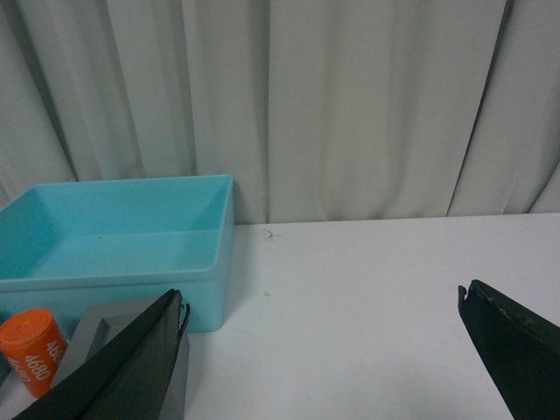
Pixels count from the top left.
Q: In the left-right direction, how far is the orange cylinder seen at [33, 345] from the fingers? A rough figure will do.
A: Left by 9 inches.
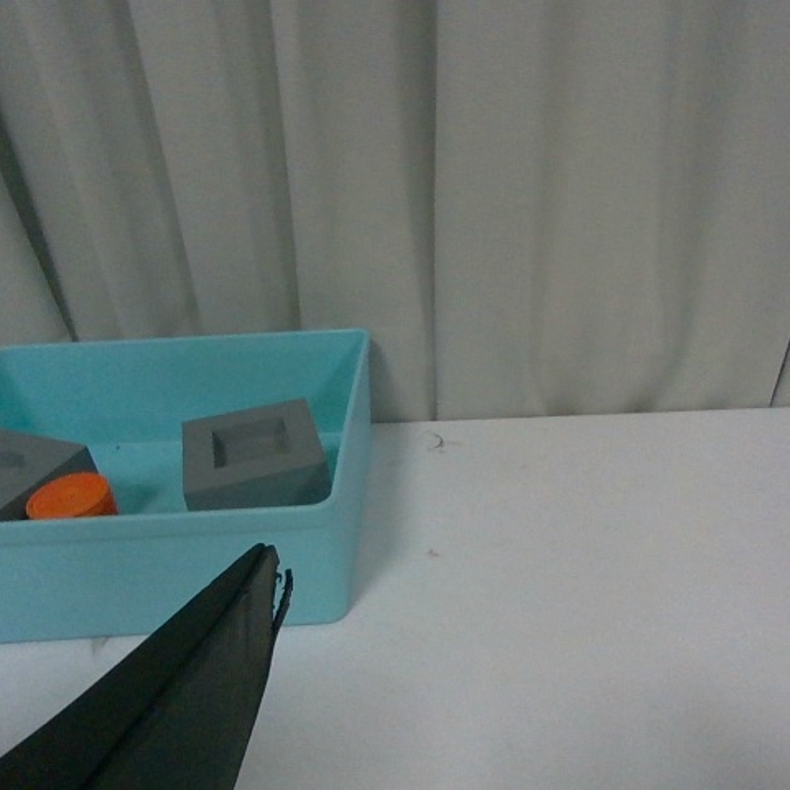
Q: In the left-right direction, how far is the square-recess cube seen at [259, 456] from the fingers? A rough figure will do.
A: Left by 6 inches.
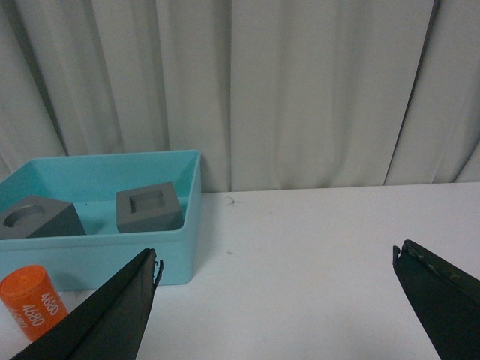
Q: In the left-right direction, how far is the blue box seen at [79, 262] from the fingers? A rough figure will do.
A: Left by 8 inches.
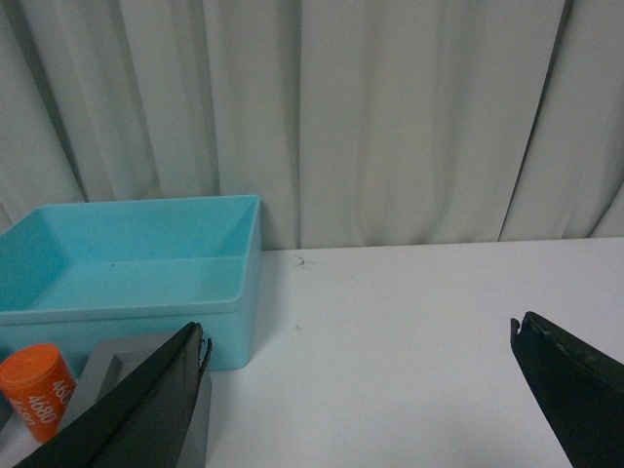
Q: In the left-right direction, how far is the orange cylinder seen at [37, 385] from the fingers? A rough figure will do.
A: Left by 9 inches.
